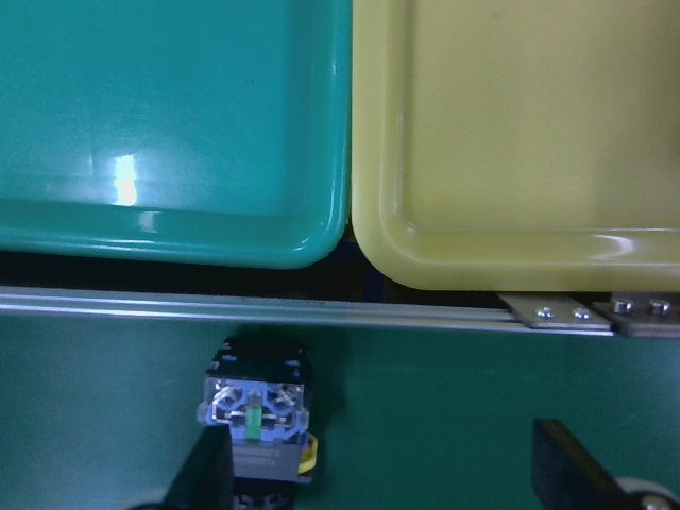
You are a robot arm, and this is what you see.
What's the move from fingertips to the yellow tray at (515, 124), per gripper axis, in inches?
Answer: right by 2.8, up by 4.4 and forward by 3.5
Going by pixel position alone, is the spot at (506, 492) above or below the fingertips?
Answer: below
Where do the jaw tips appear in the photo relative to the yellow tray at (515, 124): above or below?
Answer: below
